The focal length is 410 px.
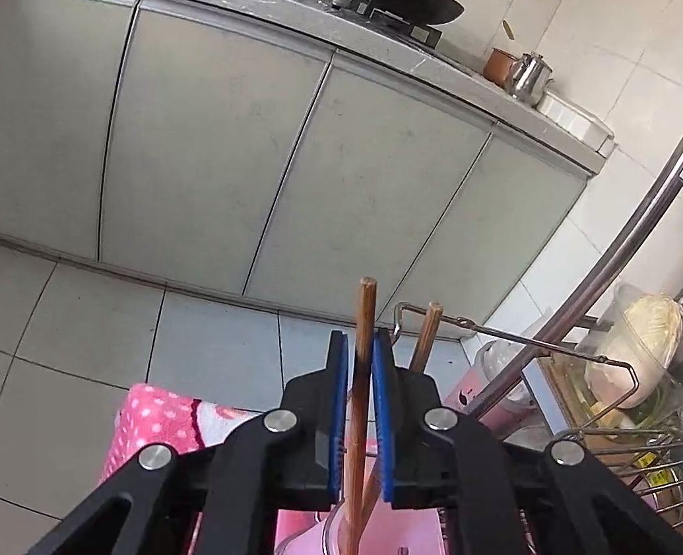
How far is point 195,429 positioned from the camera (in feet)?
1.025

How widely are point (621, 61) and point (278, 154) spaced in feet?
3.312

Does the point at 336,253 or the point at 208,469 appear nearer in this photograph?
the point at 208,469

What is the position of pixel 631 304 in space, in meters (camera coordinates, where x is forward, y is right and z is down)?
(0.505, 0.439, 0.052)

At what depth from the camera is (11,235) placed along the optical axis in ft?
2.664

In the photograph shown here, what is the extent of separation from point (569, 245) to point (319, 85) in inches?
31.15

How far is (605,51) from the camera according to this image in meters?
0.893

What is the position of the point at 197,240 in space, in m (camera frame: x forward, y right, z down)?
(0.917, -0.341, -0.083)

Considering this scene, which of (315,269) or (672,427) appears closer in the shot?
(672,427)

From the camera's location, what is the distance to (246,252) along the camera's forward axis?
962mm

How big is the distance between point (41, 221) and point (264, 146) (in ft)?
2.000

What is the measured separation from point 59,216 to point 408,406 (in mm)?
1015

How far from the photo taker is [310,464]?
7.5 centimetres

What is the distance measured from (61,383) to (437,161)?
969 millimetres

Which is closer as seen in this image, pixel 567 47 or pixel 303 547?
pixel 303 547

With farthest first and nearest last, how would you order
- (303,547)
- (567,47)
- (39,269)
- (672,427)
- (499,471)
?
(567,47) → (39,269) → (672,427) → (303,547) → (499,471)

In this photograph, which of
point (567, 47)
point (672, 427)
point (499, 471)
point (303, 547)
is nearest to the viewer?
point (499, 471)

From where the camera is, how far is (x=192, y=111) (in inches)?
27.76

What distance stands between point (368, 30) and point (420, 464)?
29.41 inches

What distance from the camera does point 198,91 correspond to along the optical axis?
679 millimetres

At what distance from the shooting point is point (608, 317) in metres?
0.489

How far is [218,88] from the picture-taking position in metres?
0.683

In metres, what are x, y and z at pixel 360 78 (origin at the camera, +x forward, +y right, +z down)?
(0.713, 0.034, -0.380)
